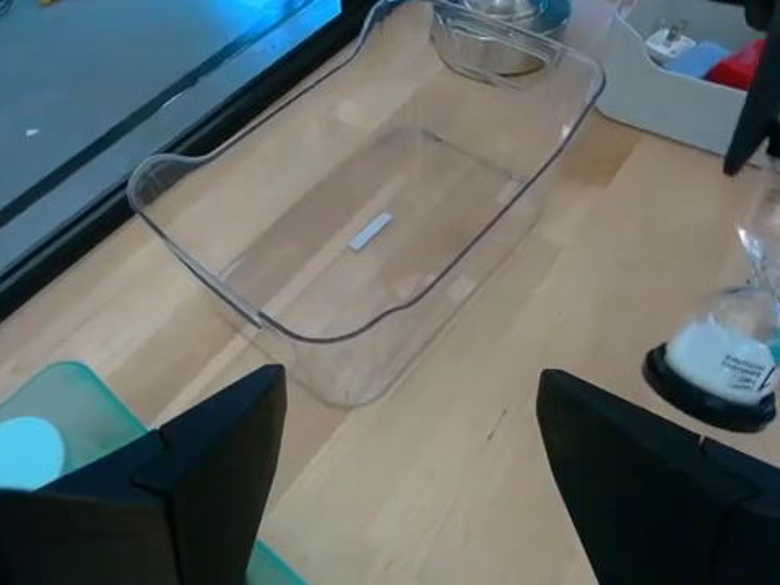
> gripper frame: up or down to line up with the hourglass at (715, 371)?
Down.
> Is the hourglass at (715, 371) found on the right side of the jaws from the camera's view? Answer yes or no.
Yes.
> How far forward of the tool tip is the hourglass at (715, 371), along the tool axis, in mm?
Approximately 75 mm.
